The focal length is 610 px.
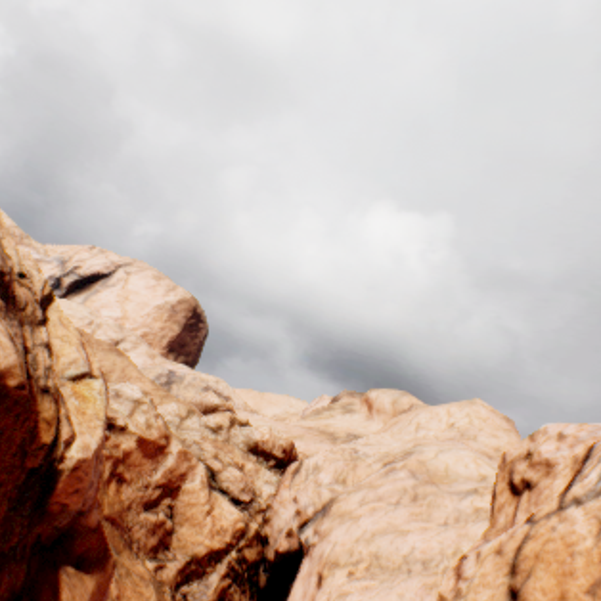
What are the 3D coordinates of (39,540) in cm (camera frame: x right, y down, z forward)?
(-504, 465, 1251)

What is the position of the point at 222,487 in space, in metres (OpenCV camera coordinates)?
(-4.00, 9.84, 33.38)

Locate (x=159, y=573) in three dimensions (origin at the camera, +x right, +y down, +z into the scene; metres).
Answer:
(-6.38, 12.53, 29.41)

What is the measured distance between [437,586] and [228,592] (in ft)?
46.2

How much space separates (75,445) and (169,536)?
1934 cm

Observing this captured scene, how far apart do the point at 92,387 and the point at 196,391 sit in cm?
6361

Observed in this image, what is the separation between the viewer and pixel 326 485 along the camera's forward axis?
30.1 metres

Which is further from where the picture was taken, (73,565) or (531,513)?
(531,513)

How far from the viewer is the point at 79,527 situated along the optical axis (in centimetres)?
1416

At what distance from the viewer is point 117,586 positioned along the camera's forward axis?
2602cm

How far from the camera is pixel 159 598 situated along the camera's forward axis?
28.8m

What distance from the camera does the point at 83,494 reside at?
13.2 metres

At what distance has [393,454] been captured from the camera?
31348 mm

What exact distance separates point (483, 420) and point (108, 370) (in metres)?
24.3

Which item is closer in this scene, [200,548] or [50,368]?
[50,368]

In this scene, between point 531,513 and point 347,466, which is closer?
point 531,513

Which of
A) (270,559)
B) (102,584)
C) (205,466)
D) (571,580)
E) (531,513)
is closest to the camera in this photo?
(102,584)

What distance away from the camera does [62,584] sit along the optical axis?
41.5 feet

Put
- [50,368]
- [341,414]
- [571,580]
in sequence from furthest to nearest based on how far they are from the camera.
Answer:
[341,414] > [571,580] > [50,368]

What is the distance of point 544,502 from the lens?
20196 mm

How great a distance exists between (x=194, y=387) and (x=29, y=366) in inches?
2650

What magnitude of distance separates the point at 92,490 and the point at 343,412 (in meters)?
45.2

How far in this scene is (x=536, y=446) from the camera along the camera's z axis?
75.7ft
